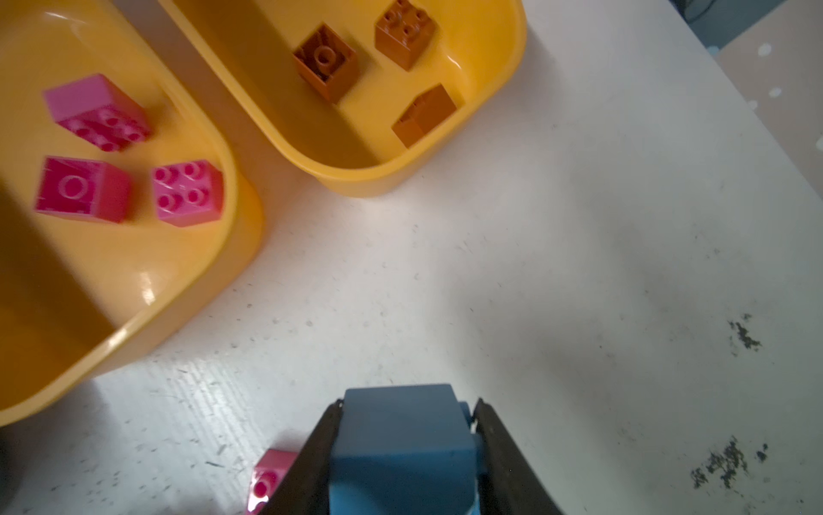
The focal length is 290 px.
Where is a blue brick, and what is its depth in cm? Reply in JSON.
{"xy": [404, 451], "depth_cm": 7.4}
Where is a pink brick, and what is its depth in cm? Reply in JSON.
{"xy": [90, 106], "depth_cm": 16.6}
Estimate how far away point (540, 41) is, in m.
0.245
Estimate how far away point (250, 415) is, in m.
0.183
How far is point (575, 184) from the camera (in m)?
0.230
